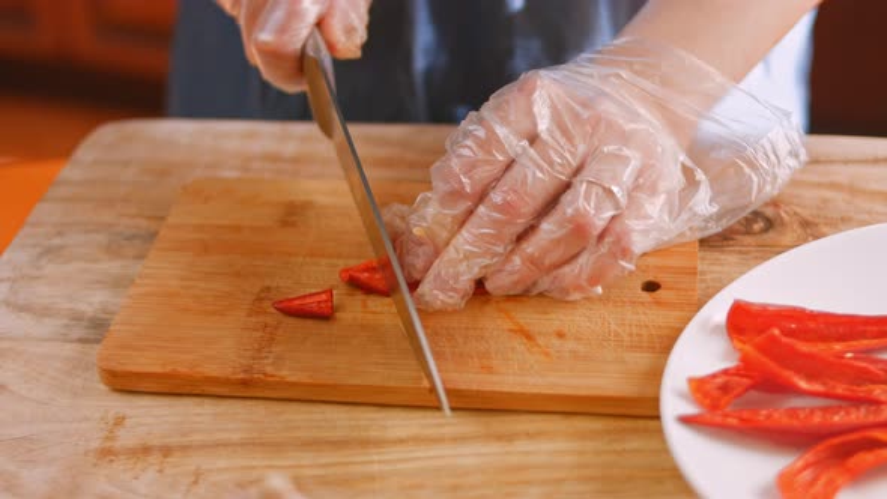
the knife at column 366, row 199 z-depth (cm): 77
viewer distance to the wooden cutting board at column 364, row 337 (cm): 78
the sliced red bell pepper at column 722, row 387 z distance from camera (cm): 71
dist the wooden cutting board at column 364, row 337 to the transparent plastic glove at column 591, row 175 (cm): 14
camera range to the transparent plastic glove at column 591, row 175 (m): 0.78
